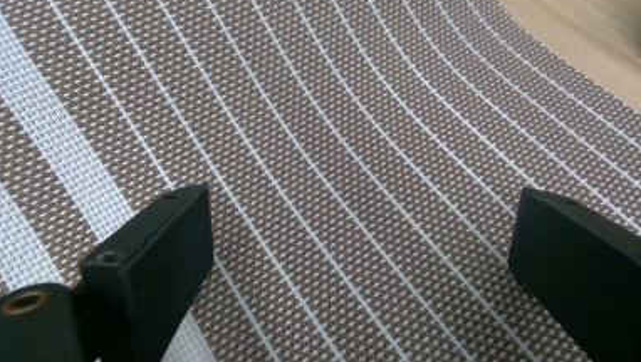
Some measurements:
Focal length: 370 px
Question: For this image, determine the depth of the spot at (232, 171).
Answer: About 12.9 cm.

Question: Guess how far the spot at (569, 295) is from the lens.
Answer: I'd estimate 7.3 cm.

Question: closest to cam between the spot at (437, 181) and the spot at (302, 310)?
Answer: The nearer one is the spot at (302, 310).

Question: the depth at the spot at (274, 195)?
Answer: That's 12.7 cm.

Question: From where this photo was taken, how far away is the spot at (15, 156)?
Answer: 12.4 cm from the camera.

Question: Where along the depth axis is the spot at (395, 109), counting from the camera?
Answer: It's roughly 14.1 cm from the lens.

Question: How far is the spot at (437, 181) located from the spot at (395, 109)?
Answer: 3.3 cm

